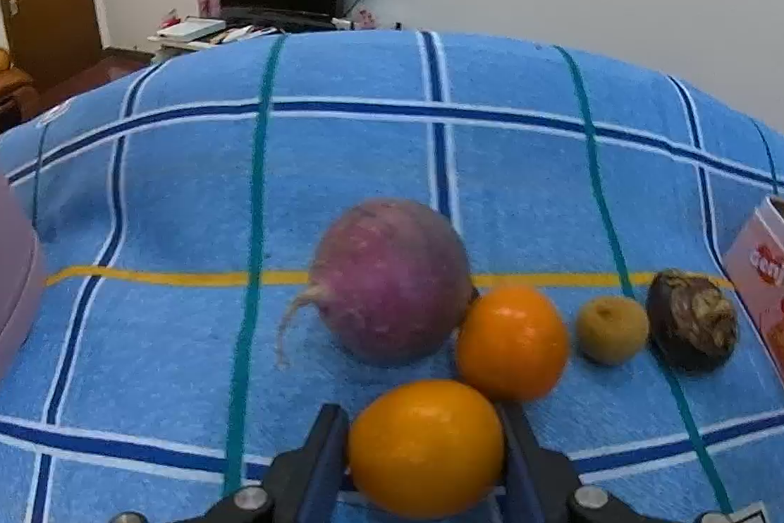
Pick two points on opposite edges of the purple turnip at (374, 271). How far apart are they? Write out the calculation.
True span ≈ 5.0 cm
Edges: (374, 363), (375, 199)
Span in the image = √((375 − 374)² + (363 − 199)²) = 164 px
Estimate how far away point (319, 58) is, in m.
0.18
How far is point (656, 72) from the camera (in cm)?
21.3
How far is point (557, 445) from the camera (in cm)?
13.0
